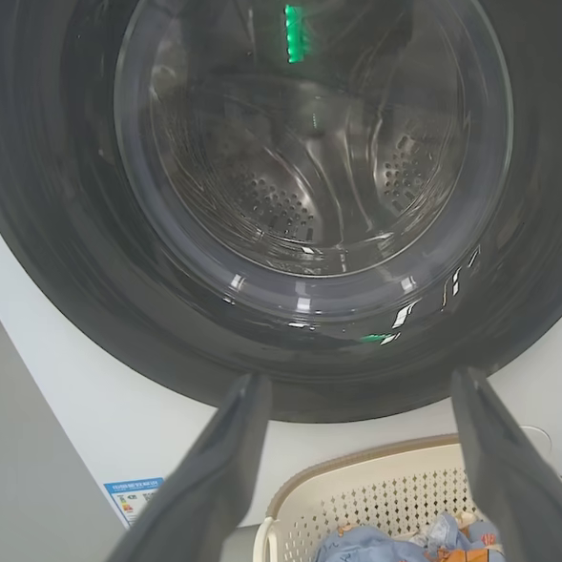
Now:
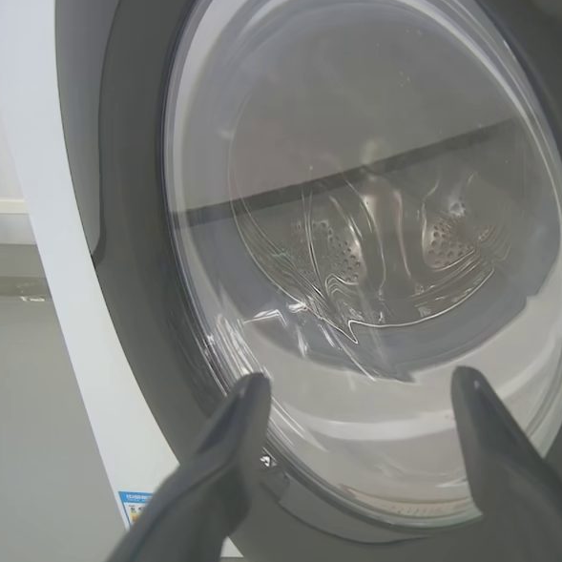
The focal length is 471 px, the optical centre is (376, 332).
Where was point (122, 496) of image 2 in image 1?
[109, 488]
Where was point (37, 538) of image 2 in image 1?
[33, 545]
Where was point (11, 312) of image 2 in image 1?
out of view
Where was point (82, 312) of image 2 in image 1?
[22, 309]
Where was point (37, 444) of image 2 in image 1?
[16, 453]
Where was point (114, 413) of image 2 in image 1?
[80, 408]
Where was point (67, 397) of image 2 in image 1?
[38, 401]
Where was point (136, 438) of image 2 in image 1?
[110, 429]
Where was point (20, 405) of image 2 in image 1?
out of view
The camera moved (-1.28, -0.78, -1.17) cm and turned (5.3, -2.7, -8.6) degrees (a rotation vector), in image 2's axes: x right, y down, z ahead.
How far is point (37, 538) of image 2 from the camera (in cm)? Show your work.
In image 1: (33, 545)
Lens distortion: too large to triangulate
Depth by eye ≈ 61.9 cm
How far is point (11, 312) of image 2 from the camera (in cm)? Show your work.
In image 1: out of view, so can't triangulate
Depth by eye ≈ 119.6 cm
